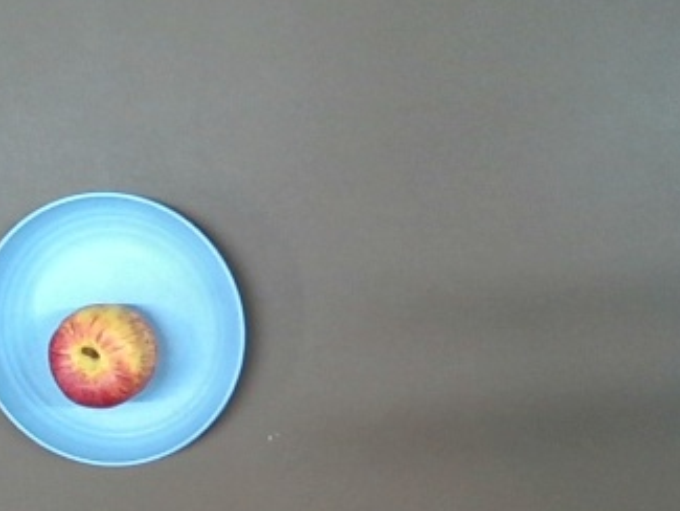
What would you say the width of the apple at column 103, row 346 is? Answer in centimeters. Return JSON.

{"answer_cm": 7}

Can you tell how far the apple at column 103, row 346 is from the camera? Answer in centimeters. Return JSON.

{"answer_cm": 55}

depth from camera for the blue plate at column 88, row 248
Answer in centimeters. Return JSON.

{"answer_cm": 59}

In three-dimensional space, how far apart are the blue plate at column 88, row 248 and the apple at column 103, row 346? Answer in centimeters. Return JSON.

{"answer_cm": 9}

